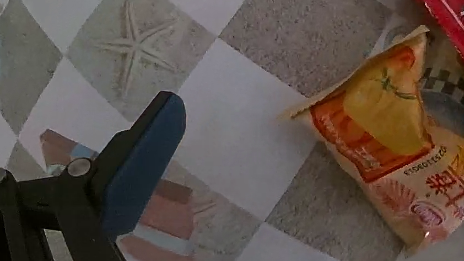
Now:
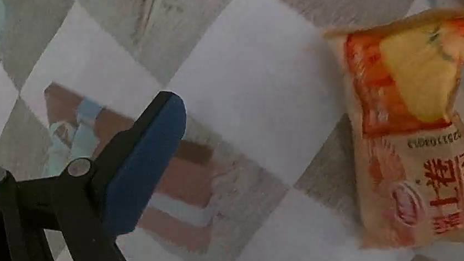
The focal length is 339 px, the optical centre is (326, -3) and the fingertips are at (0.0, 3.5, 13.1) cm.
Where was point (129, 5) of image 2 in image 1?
[111, 61]
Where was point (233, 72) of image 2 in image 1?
[206, 121]
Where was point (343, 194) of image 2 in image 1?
[309, 228]
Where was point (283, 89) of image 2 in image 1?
[252, 137]
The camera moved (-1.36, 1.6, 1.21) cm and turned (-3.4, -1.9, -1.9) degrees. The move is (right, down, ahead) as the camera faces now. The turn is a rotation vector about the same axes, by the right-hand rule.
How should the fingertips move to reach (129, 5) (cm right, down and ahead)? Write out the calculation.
In image 1: (111, 61)
Lens distortion: too large to triangulate
Estimated depth ≈ 13.8 cm
Right of the camera ≈ -9.1 cm
Down from the camera ≈ 0.4 cm
From the fingertips = (right, down, depth) − fingertips = (-9.1, 0.4, 13.8) − (0.0, 3.5, 13.1) = (-9.1, -3.1, 0.7) cm
Between the fingers? no
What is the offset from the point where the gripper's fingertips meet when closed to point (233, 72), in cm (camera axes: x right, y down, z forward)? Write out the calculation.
In image 1: (206, 121)
Lens distortion: too large to triangulate
Estimated depth ≈ 13.6 cm
Right of the camera ≈ -3.9 cm
Down from the camera ≈ 3.1 cm
From the fingertips = (right, down, depth) − fingertips = (-3.9, 3.1, 13.6) − (0.0, 3.5, 13.1) = (-3.9, -0.4, 0.5) cm
Between the fingers? maybe
